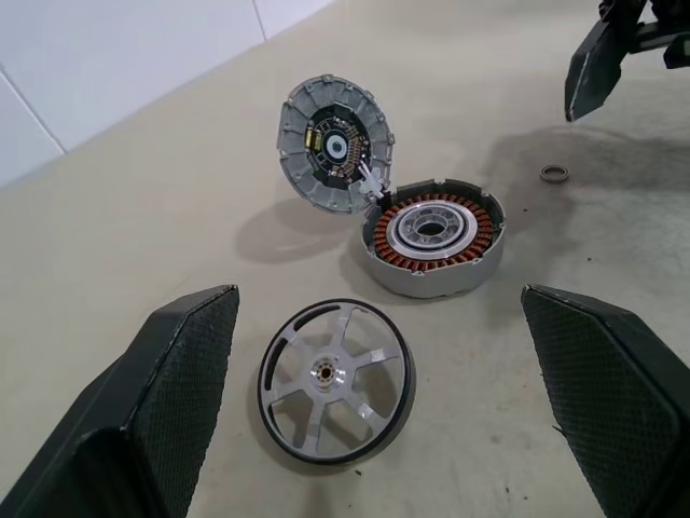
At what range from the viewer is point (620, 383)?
2.69 inches

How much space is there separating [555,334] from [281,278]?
0.227m

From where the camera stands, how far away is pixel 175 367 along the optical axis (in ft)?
0.225

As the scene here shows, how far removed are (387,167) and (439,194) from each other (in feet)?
0.132

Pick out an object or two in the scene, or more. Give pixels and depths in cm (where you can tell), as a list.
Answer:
- spoked rotor [335, 379]: 20.8 cm
- counter [162, 216]
- motor housing [433, 235]: 26.4 cm
- lid [333, 145]: 27.0 cm

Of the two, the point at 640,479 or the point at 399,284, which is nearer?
the point at 640,479

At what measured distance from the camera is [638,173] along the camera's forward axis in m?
0.290

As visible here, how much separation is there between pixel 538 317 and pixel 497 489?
0.120 meters

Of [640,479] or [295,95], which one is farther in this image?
[295,95]

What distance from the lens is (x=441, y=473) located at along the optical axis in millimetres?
191

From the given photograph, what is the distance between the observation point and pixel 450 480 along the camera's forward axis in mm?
188

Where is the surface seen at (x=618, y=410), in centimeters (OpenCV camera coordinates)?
(4.5, 2.4, 6.9)

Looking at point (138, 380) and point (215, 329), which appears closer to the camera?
point (138, 380)

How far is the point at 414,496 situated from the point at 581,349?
0.455 feet

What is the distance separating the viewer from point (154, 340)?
2.79 inches

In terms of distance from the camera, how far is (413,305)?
0.260 m

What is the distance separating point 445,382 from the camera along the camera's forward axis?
0.222 m

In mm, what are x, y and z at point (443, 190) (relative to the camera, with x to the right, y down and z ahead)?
(68, -51, 295)
